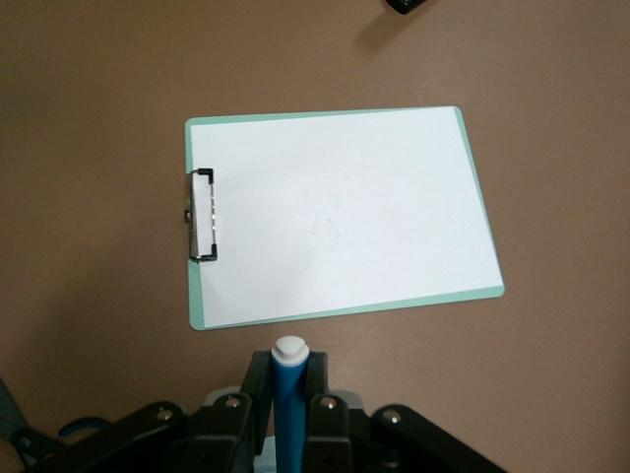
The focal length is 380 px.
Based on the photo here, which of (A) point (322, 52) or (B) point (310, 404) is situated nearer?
(B) point (310, 404)

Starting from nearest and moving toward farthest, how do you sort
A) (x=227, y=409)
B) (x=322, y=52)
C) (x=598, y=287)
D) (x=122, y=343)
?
(x=227, y=409)
(x=122, y=343)
(x=598, y=287)
(x=322, y=52)

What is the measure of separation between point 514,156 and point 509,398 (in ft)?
0.853

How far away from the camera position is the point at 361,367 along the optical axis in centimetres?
35.2

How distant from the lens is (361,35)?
460 millimetres

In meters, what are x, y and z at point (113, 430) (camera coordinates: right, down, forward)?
(-0.056, 0.053, 0.104)

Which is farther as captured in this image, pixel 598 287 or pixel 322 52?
pixel 322 52

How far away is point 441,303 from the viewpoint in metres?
0.375

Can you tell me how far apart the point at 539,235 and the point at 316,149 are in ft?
0.843

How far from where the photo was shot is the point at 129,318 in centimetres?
34.5

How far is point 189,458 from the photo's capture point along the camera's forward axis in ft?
0.289

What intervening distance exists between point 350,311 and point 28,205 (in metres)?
0.328

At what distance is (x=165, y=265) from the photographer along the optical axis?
0.361 metres

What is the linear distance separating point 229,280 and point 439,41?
1.256ft

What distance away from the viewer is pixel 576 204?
0.421 m

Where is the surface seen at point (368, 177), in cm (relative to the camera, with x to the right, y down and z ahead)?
(5.4, -6.4, 40.5)

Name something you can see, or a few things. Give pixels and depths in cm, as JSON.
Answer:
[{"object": "blue marker", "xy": [288, 409], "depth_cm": 15.2}]

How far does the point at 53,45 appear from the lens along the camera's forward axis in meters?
0.418
